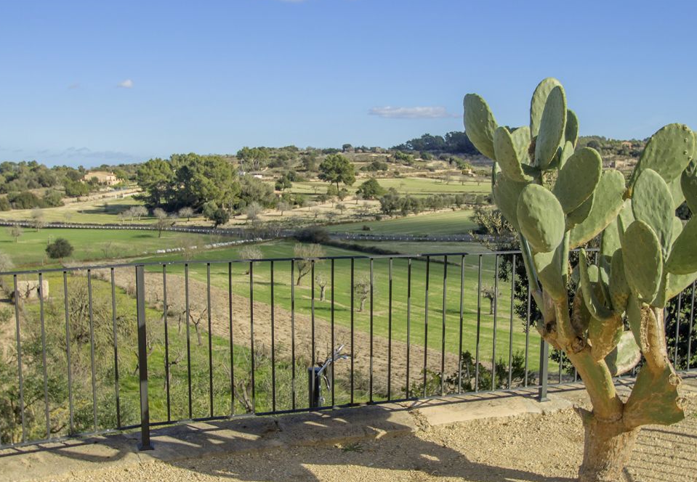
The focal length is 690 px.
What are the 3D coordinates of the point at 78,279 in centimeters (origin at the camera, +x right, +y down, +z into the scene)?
(-765, 111, 1989)

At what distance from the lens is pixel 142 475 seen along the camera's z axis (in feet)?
12.3

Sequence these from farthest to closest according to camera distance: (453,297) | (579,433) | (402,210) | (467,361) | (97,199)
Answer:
(97,199) → (402,210) → (453,297) → (467,361) → (579,433)

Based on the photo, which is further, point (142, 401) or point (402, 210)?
point (402, 210)

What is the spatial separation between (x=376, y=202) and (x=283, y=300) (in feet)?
121

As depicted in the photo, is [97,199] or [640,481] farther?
[97,199]

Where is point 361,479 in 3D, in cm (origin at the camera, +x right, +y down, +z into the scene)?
(7, 129, 371)

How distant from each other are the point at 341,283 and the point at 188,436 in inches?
1075

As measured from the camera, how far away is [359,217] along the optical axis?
177 ft

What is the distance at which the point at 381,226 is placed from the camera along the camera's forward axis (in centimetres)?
4810

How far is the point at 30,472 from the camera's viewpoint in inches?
145

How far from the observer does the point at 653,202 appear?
10.1 ft

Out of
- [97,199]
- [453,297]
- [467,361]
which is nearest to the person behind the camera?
[467,361]

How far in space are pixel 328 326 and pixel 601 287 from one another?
18.9 metres

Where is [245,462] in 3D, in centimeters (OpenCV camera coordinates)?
(-58, 126, 393)

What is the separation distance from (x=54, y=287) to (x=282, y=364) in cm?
1049

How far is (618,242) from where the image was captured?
142 inches

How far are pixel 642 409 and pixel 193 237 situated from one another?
44490 mm

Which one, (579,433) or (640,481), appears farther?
(579,433)

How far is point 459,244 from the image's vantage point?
116 feet

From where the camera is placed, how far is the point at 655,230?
3083 millimetres

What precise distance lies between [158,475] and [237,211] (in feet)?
187

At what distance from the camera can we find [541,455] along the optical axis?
4.00 meters
